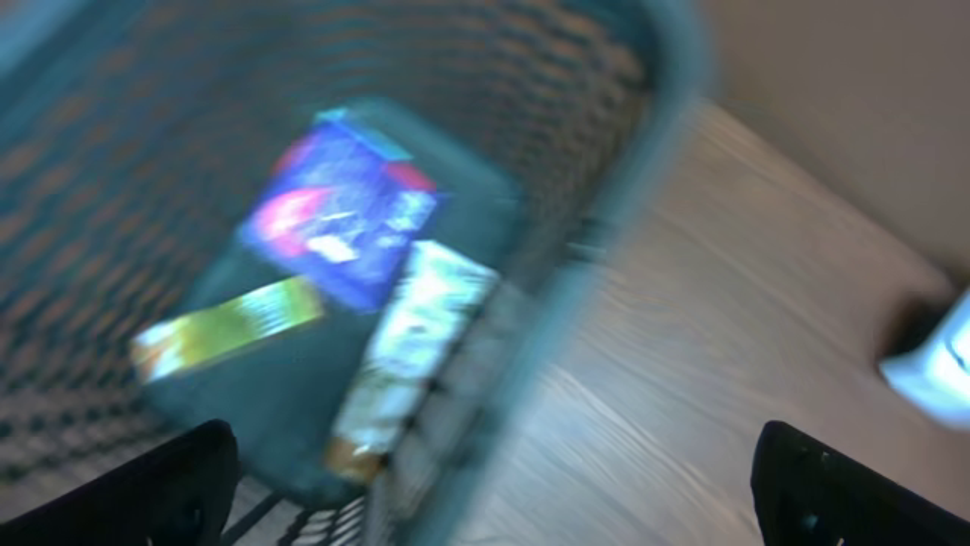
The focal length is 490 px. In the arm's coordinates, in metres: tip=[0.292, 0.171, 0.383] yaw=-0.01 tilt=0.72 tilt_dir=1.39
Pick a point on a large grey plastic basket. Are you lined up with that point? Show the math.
Large grey plastic basket: pixel (162, 93)
Going straight down, the gripper lands at: (425, 408)
Gap right in the image ≈ -0.166 m
Gap up in the image ≈ 0.179 m
Image right, in the arm's axes = (cos(yaw), sin(yaw)) = (cos(-0.01), sin(-0.01)) = (1.000, -0.010)
Image up, in the arm's axes = (-sin(yaw), cos(yaw)) = (0.010, 1.000)
Move = gap right · image right + gap up · image up = -0.166 · (1.000, -0.010) + 0.179 · (0.010, 1.000) = (-0.164, 0.181) m
Goal = tip + move = (0.292, 0.171) + (-0.164, 0.181) = (0.128, 0.352) m
Distance to move = √((-0.164)² + 0.181²) = 0.244 m
Lined up (within 0.02 m)? 0.244 ≥ 0.02, so no
